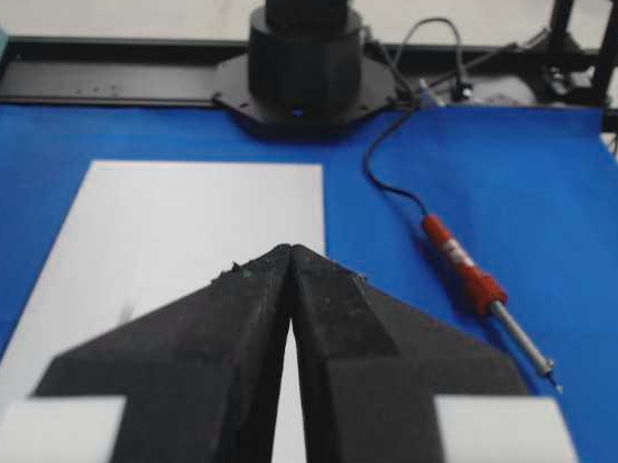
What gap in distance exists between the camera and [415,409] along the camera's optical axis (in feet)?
0.23

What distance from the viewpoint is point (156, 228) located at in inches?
21.25

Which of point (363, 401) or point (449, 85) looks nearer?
point (363, 401)

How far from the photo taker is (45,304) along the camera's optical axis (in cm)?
46.5

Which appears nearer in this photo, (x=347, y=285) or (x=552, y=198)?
(x=347, y=285)

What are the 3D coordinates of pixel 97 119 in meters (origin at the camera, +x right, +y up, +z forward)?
(-0.208, 0.110, 0.695)

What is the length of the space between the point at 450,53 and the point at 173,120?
32.3 cm

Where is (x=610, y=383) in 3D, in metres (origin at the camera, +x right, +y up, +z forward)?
(0.181, -0.091, 0.432)

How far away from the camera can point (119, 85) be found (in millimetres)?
757

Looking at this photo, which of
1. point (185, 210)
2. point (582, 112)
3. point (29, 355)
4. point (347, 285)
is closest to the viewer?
point (347, 285)

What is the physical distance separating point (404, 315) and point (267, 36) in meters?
0.59

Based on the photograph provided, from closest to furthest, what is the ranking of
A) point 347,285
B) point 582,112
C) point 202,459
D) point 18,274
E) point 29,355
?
point 202,459 < point 347,285 < point 29,355 < point 18,274 < point 582,112

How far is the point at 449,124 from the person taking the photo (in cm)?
70.6

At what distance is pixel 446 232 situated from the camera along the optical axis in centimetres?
51.6

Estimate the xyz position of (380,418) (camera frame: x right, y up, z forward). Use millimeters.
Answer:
(7, -18, 68)

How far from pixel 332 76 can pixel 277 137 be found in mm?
76

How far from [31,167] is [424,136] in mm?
361

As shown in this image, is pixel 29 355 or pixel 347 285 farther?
pixel 29 355

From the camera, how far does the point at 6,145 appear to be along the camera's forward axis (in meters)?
0.65

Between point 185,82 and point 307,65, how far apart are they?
0.17 m

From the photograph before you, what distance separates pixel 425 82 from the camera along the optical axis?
2.519 ft

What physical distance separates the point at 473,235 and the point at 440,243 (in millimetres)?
53

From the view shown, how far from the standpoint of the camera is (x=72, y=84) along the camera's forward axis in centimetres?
75.5
